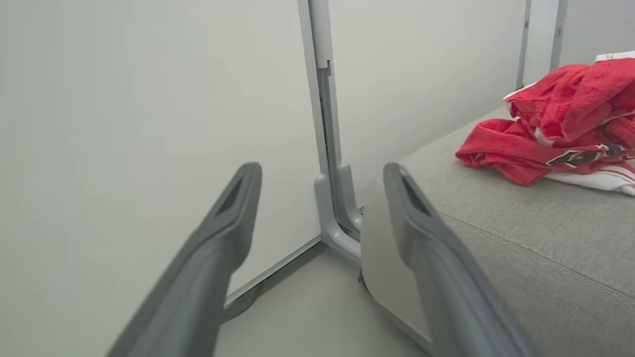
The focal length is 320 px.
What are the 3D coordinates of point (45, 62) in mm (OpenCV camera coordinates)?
(-358, -153, 409)

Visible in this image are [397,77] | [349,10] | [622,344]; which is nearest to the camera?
[622,344]

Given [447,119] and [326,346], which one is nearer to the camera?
[326,346]

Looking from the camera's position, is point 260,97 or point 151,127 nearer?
point 151,127

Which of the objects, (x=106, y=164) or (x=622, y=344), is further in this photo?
(x=106, y=164)

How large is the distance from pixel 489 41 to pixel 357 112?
73.0 cm

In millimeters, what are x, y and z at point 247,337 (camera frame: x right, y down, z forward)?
(-146, 334, 709)

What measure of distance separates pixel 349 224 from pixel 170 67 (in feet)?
1.903

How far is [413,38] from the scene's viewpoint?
33.79 inches

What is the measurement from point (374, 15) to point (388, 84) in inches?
7.31

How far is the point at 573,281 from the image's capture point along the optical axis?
31.6 centimetres

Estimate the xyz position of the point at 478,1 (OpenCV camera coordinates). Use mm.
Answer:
(551, -606, 1009)

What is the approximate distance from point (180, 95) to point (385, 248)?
1.383ft

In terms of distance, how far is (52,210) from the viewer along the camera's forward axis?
18.50 inches

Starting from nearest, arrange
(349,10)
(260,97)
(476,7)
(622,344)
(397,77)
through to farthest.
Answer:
1. (622,344)
2. (260,97)
3. (349,10)
4. (397,77)
5. (476,7)

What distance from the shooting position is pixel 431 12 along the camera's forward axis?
87.1cm

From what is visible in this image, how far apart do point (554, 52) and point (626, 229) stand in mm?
1338

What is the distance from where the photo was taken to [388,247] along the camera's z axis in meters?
0.522

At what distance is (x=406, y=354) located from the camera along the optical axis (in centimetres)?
62.7

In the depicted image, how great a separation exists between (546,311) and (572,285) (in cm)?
4.0

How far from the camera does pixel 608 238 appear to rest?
32.1 cm

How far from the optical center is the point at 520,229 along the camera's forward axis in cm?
36.9

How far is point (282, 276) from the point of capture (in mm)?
855
